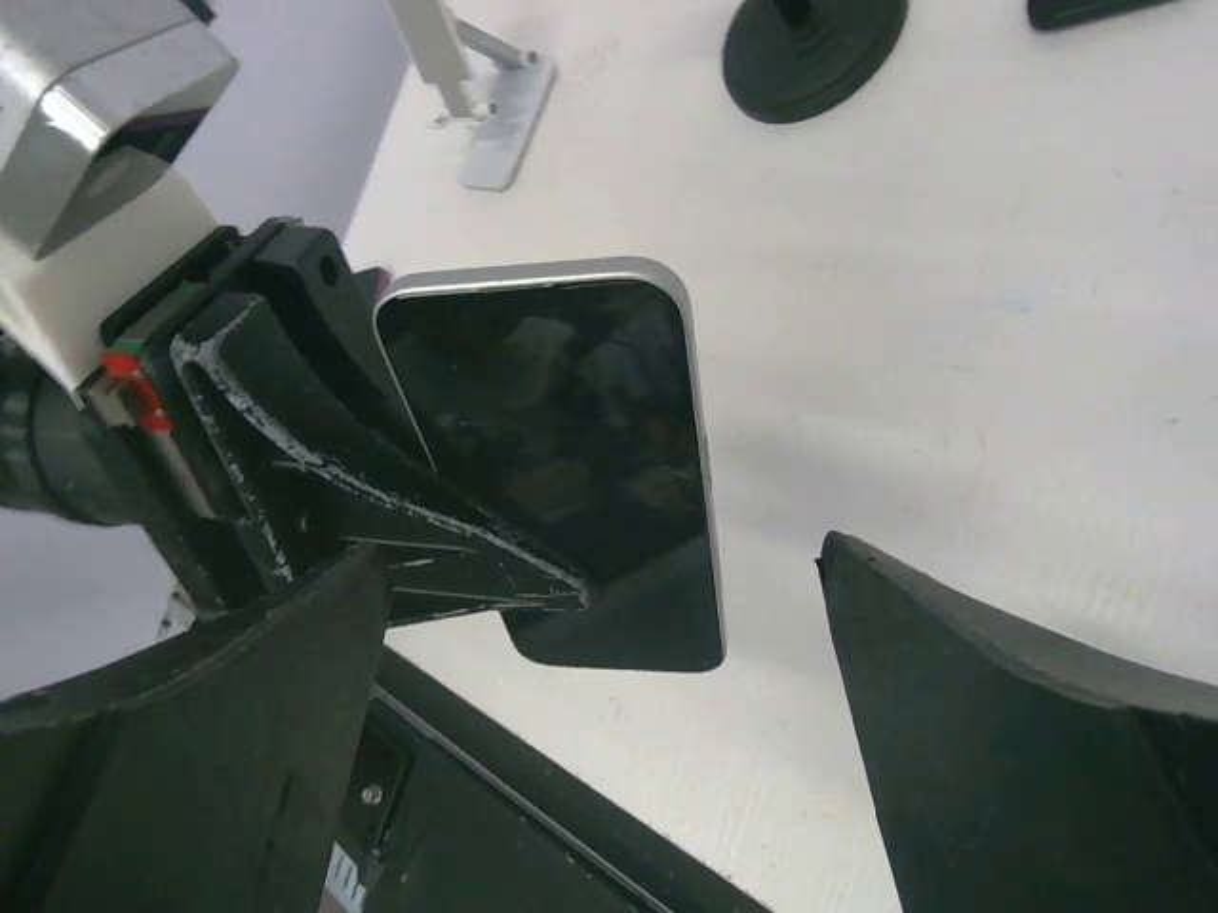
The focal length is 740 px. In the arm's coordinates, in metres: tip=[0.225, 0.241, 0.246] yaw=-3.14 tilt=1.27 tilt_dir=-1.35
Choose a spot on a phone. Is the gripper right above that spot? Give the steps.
Phone: pixel (547, 381)
Going straight down, the gripper lands at: (913, 641)
Offset right in the picture ≈ -0.016 m
Offset up in the picture ≈ 0.043 m
Picture right, in the arm's axes = (cos(yaw), sin(yaw)) = (cos(-3.14), sin(-3.14)) = (-1.000, -0.002)
Picture up, in the arm's axes = (-sin(yaw), cos(yaw)) = (0.002, -1.000)
Move = offset right × picture right + offset up × picture up = -0.016 × (-1.000, -0.002) + 0.043 × (0.002, -1.000) = (0.016, -0.043) m
New position = tip + move = (0.225, 0.241) + (0.016, -0.043) = (0.241, 0.198) m
Length of the move = √(0.016² + (-0.043)²) = 0.046 m
Lined up (within 0.02 m)? 0.046 ≥ 0.02, so no
